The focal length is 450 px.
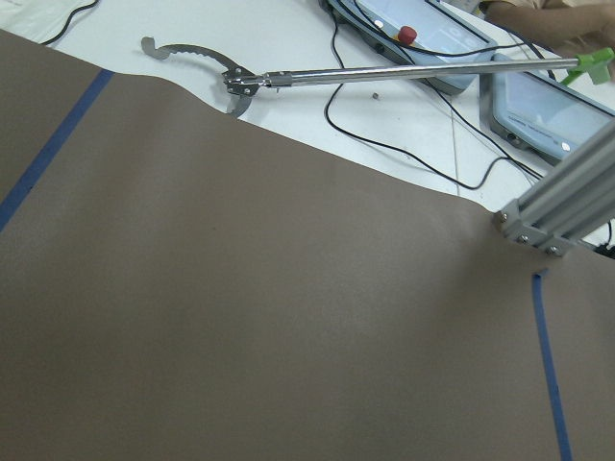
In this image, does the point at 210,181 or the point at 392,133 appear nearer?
the point at 210,181

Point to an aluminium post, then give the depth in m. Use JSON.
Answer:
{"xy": [568, 207], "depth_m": 0.369}

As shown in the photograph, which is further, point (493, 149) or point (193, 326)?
point (493, 149)

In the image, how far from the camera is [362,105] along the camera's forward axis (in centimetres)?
63.9

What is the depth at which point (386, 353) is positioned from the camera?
0.31m

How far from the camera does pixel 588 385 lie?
352mm

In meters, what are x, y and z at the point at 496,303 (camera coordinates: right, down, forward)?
(0.154, 0.057, 0.366)

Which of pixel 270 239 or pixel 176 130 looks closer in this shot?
pixel 270 239

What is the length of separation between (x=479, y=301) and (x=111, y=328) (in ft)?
0.89

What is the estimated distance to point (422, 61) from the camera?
718mm

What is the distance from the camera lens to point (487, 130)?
714mm

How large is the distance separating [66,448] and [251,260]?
5.84 inches

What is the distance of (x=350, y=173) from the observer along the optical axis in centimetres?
39.2

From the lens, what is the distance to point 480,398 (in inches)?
12.28

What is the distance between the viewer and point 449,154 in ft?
2.11

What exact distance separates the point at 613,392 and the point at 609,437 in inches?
1.63

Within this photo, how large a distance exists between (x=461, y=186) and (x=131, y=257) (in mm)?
468

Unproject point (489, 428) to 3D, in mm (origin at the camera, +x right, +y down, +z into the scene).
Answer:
(122, 132, 301)
